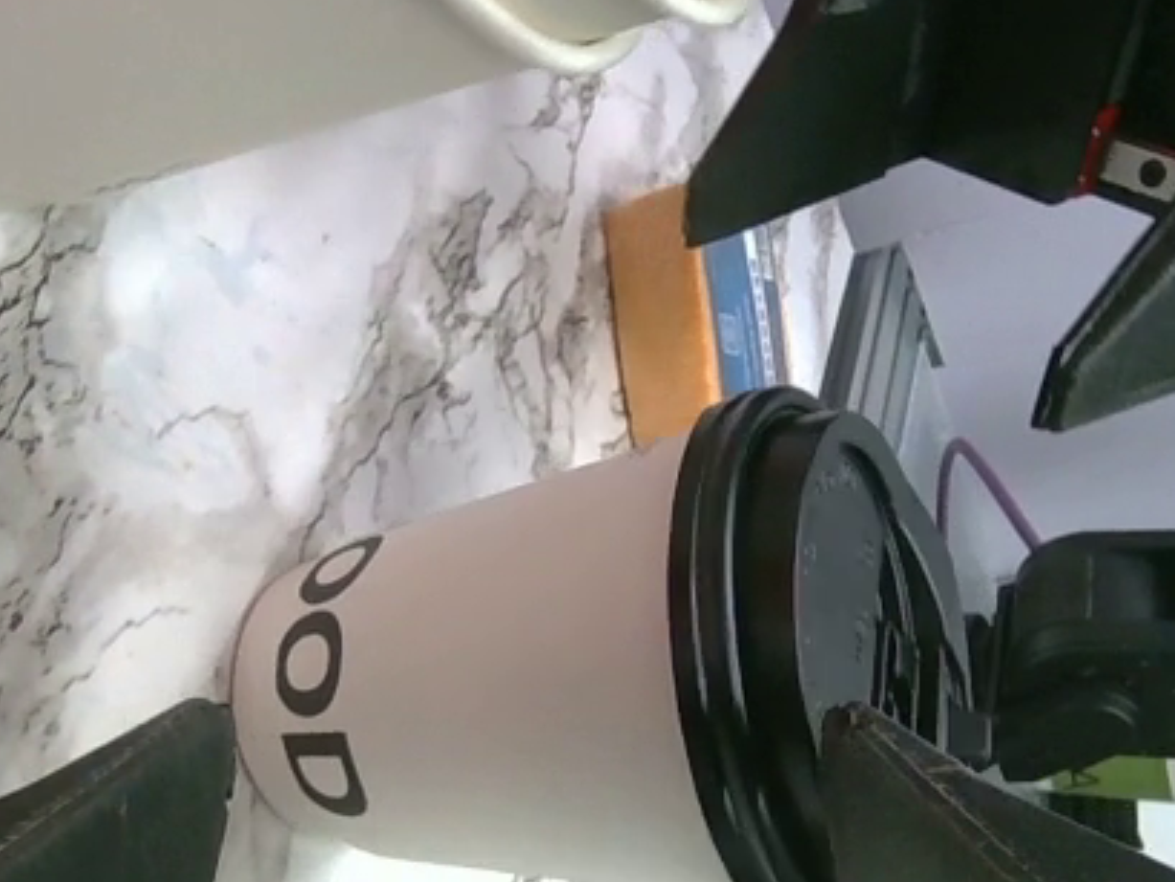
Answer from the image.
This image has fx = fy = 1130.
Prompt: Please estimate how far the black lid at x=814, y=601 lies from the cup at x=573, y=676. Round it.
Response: About 0.04 meters

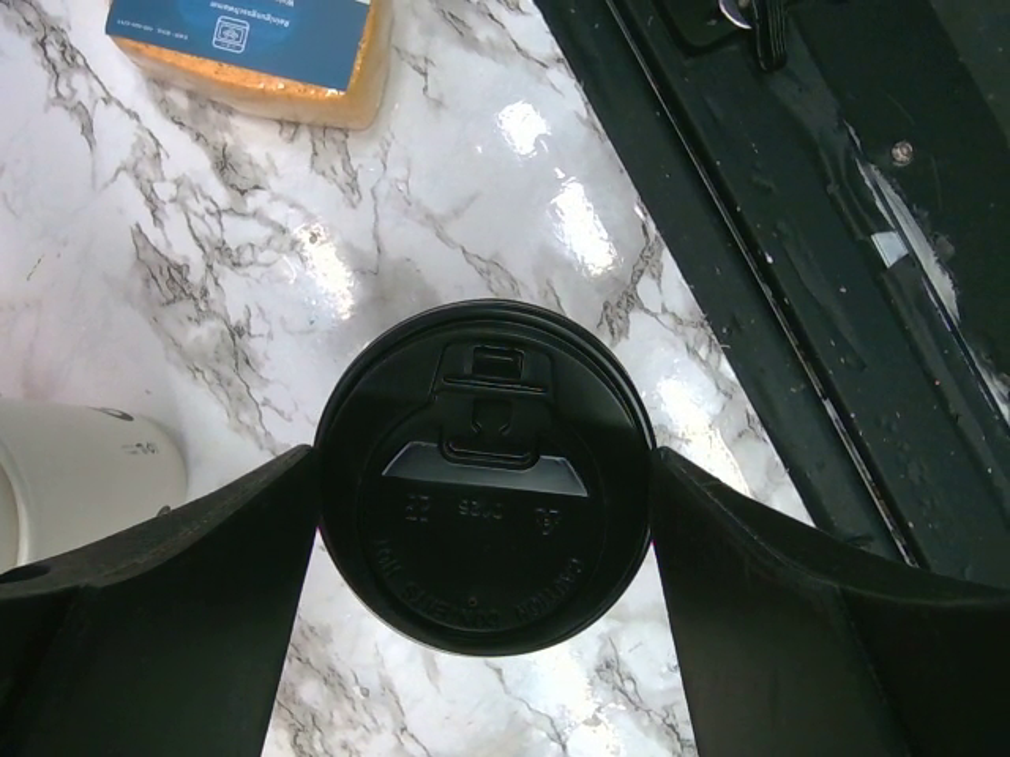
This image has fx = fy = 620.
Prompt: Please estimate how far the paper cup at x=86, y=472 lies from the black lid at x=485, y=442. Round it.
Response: About 0.14 meters

